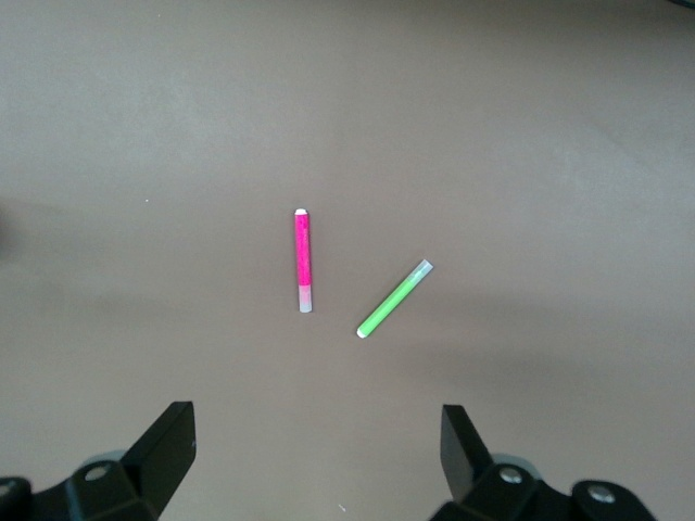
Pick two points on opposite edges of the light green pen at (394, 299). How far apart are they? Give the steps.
Physical size ≈ 13.2 cm
Endpoints: (359, 336), (429, 263)
Size in pixels = √((429 − 359)² + (336 − 263)²) = 101 px
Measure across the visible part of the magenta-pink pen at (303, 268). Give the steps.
Physical size ≈ 13.4 cm
Endpoints: (301, 208), (305, 311)
Size in pixels = √((305 − 301)² + (311 − 208)²) = 103 px
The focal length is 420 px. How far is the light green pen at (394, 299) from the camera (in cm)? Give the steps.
Depth = focal length × physical size ÷ size in pixels = 420 × 13.2 ÷ 101 = 54.9 cm
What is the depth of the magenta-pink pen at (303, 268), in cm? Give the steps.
Depth = focal length × physical size ÷ size in pixels = 420 × 13.4 ÷ 103 = 54.6 cm
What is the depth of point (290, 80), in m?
0.51
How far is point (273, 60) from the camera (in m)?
0.51
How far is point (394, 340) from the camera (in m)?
0.57
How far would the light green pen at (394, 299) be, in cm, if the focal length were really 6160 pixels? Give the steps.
Depth = focal length × physical size ÷ size in pixels = 6160 × 13.2 ÷ 101 = 805.1 cm
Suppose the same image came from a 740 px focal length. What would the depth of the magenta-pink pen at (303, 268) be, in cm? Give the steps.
Depth = focal length × physical size ÷ size in pixels = 740 × 13.4 ÷ 103 = 96.3 cm
